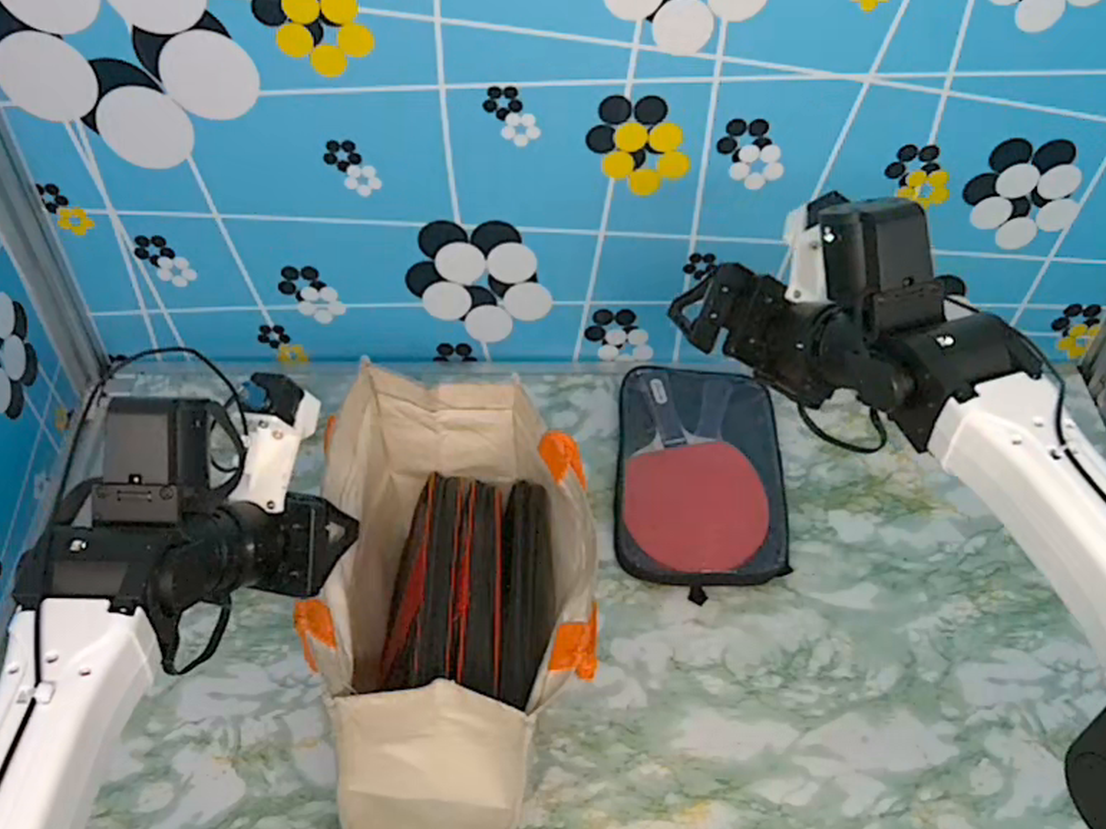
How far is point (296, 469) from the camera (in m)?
0.716
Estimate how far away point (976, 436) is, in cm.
58.5
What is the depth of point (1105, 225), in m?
1.109
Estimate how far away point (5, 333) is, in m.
1.094
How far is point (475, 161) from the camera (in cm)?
106.2
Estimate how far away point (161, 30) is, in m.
0.956
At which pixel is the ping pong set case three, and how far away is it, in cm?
(476, 507), 90.1 cm
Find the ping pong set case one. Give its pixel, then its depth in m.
(699, 502), 1.080 m
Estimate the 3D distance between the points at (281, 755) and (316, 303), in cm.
52.0
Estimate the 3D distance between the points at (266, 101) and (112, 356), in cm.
41.4
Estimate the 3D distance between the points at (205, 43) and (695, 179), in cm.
48.9
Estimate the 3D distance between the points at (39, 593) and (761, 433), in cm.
78.6
